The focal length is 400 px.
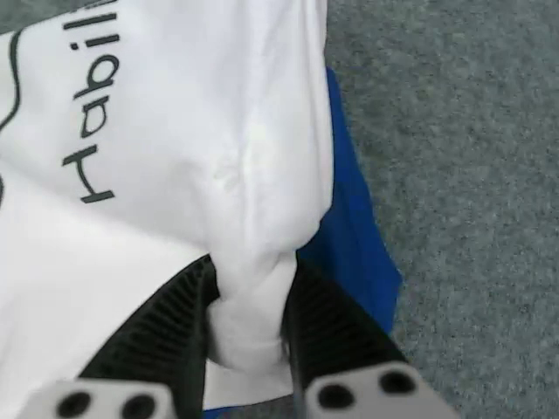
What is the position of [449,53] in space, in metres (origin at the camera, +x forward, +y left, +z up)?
(0.273, -0.120, 0.103)

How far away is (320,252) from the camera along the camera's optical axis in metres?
0.22

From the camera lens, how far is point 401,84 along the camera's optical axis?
258 millimetres

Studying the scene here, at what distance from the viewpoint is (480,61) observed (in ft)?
0.92

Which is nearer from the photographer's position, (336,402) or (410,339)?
(336,402)

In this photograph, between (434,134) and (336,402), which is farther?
(434,134)

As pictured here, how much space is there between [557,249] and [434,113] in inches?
5.51

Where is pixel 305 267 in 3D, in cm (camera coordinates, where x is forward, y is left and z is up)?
(12.2, -1.0, -2.0)

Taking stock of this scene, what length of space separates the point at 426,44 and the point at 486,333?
19.7 cm

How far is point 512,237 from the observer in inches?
10.91

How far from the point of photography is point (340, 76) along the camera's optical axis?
0.800ft

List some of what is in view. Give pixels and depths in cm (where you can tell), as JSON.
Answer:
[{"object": "white shirt", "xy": [175, 131]}, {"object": "blue shirt", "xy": [354, 236], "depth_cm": 22.8}]

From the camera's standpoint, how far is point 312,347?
3.55 inches

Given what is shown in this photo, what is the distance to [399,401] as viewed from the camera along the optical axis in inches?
2.87

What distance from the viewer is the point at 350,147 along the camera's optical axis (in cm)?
23.4

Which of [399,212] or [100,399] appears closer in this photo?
[100,399]

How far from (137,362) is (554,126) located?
13.23 inches

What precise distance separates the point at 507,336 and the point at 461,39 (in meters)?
0.21
